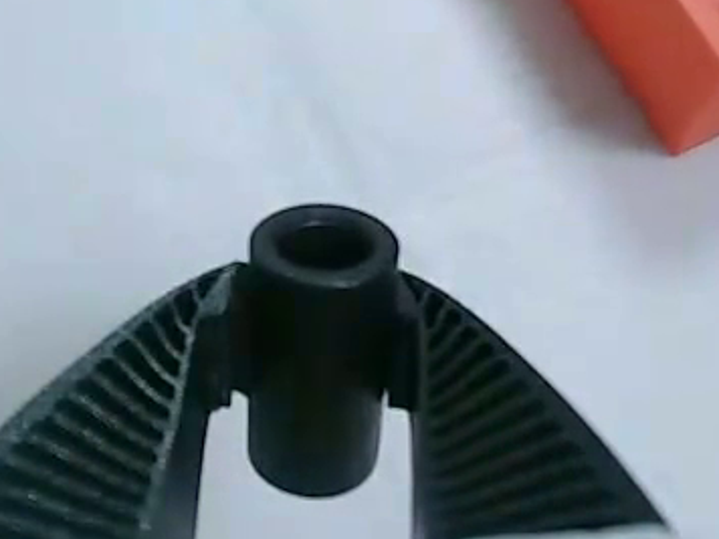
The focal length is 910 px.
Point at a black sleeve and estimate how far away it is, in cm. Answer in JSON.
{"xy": [318, 406], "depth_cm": 12.7}
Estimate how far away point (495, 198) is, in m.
0.235
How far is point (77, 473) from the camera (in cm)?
8.9
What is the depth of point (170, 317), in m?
0.119
